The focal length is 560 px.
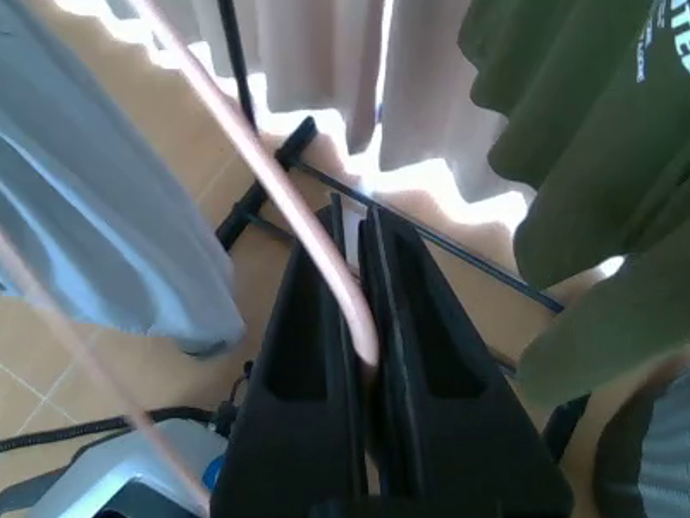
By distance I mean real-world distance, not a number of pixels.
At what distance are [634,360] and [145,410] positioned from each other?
831 millimetres

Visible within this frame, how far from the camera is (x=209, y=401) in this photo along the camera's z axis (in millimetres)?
1015

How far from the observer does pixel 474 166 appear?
108.7 cm

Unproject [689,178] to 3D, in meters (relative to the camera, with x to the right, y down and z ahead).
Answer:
(0.193, -0.046, 0.322)

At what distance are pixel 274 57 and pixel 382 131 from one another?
25.4cm

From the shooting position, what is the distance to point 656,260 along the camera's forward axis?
1.325 feet

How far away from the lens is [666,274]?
39.9 centimetres

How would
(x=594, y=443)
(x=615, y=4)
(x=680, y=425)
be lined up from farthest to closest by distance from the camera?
(x=594, y=443) > (x=680, y=425) > (x=615, y=4)

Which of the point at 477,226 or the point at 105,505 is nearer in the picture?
the point at 105,505

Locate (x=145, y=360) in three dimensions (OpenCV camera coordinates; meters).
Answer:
(-0.378, 0.193, 1.043)

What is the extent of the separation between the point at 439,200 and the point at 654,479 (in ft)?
1.964

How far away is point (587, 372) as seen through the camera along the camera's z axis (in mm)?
572

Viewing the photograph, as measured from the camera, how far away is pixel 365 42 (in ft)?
2.992

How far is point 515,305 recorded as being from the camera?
1053mm

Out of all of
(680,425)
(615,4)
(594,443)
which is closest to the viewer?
(615,4)

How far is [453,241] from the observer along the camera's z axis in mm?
1094

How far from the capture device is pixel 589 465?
0.962 meters

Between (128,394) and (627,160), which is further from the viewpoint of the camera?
(128,394)

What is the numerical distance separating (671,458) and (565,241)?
0.425m

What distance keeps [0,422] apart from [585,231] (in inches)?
42.06

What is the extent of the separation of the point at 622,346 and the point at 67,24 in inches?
54.76

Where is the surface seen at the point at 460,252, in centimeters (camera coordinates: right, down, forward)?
(22.0, -1.3, 108.3)
